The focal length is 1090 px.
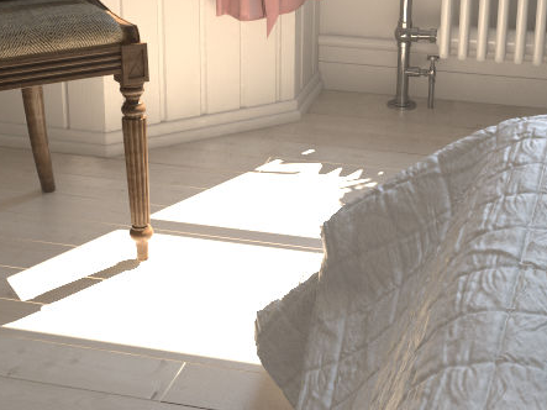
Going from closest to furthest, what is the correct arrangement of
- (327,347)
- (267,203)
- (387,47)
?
(327,347) < (267,203) < (387,47)

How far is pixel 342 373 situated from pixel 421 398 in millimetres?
416

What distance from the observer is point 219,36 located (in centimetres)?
262

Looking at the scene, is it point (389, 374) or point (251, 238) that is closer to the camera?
point (389, 374)

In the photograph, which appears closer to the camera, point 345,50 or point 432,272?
point 432,272

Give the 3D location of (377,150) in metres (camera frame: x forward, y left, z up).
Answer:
(2.62, -0.25, 0.13)

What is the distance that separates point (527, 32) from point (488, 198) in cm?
173

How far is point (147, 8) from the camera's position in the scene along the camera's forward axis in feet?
8.21

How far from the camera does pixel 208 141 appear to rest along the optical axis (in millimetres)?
2671

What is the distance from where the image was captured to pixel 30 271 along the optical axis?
2042 millimetres

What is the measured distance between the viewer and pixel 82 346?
1803 millimetres

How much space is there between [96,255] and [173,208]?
0.25 meters

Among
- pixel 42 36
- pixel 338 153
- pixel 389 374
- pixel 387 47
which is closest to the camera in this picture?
pixel 389 374

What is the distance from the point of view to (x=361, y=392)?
1147 millimetres

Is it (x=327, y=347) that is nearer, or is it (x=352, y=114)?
(x=327, y=347)

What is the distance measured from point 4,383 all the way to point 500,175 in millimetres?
893

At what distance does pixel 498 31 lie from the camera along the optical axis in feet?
8.90

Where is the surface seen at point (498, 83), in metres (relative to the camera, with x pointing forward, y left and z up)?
(2.92, -0.61, 0.33)

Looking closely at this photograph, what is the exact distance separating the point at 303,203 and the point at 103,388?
0.77 metres

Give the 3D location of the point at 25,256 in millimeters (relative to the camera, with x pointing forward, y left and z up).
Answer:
(2096, 469, -95)

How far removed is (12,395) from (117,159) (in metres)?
0.96

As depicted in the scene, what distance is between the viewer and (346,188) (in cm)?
240

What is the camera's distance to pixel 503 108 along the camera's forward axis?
2913 mm
